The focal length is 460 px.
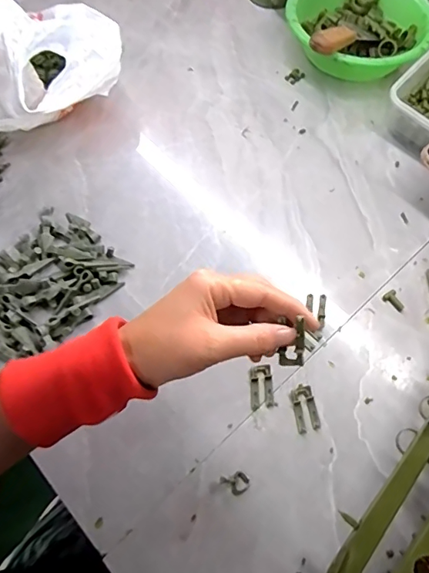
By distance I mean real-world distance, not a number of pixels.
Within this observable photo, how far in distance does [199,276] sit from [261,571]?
25.0 centimetres

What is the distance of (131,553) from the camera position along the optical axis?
38.5cm

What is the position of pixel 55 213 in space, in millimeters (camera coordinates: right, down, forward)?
(-182, -85, 542)

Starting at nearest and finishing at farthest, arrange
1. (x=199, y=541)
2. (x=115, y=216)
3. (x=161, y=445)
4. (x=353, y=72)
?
(x=199, y=541) < (x=161, y=445) < (x=115, y=216) < (x=353, y=72)

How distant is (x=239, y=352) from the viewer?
31.4 centimetres

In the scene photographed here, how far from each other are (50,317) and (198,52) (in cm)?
44.6

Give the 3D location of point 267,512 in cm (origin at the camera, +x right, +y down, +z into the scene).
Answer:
(4.6, 19.3, 39.6)

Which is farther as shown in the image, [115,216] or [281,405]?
[115,216]

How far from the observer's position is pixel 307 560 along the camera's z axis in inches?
14.91

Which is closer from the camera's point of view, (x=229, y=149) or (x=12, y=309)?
(x=12, y=309)

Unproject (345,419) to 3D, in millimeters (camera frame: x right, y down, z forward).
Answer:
(124, 124, 429)

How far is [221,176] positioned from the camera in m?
0.569

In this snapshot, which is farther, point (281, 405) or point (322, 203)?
point (322, 203)

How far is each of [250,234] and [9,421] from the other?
1.025 ft

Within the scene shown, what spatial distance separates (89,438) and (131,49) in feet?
1.792

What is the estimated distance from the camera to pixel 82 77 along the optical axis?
54.1 cm

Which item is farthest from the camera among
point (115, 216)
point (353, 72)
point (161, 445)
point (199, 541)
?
point (353, 72)

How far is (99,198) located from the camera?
55.8cm

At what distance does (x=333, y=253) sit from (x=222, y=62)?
13.50 inches

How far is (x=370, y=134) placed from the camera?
603 millimetres

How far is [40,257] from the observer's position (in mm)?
511

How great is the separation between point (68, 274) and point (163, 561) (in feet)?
0.947

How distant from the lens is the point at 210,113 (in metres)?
0.618
